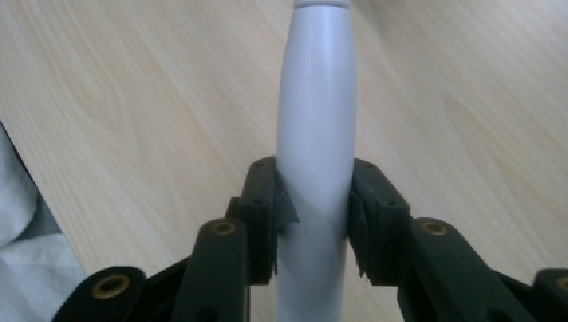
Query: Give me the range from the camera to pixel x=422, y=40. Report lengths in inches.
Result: Approximately 8 inches.
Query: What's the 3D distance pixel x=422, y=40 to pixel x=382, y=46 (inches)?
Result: That's roughly 1 inch.
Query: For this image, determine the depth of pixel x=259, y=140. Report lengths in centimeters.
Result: It's about 20 centimeters away.
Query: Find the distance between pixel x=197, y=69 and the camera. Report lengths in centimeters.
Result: 20 centimeters or so.
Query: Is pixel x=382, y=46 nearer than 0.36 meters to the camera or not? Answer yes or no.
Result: yes
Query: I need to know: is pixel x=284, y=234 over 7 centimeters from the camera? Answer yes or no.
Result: yes
